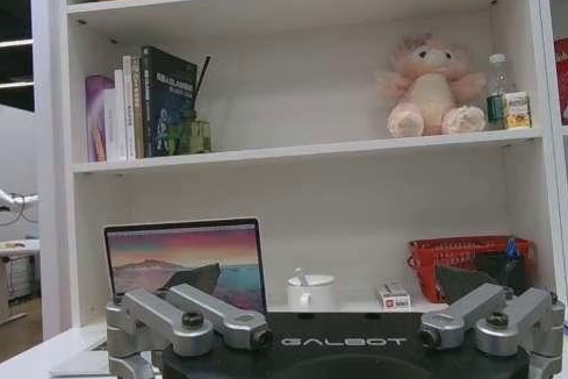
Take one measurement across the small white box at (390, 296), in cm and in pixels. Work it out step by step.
Real size ≈ 6.8 cm
Edges: (376, 296), (409, 296)
Size in pixels = 409 - 376 = 33 px
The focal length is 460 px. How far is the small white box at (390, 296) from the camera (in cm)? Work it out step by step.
Depth = focal length · real size / size in pixels = 460 · 6.8 / 33 = 94.8 cm
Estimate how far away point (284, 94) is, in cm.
116.8
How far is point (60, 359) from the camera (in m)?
0.763
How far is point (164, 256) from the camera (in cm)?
85.4
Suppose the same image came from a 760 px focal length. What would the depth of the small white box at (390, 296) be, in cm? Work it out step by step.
Depth = focal length · real size / size in pixels = 760 · 6.8 / 33 = 156.6 cm
